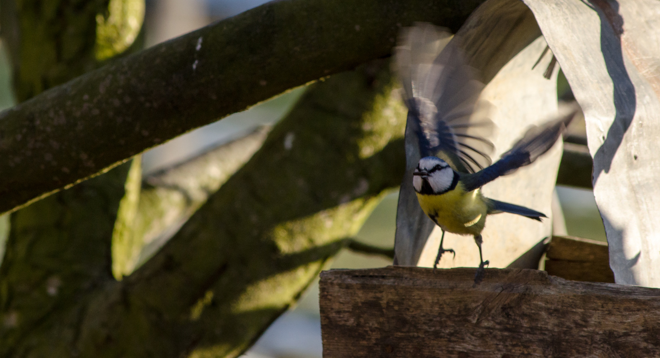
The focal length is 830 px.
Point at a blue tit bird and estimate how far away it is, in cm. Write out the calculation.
Position in the image: (459, 139)
Edges: (422, 24), (481, 278)
Span in pixels = sqrt((481 - 422)^2 + (278 - 24)^2) = 261 px
True span: about 12.0 cm
Depth = focal length * true span / span in pixels = 830 * 12.0 / 261 = 38.2 cm
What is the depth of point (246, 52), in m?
0.412
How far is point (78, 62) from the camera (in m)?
0.575
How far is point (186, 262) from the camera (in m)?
0.528
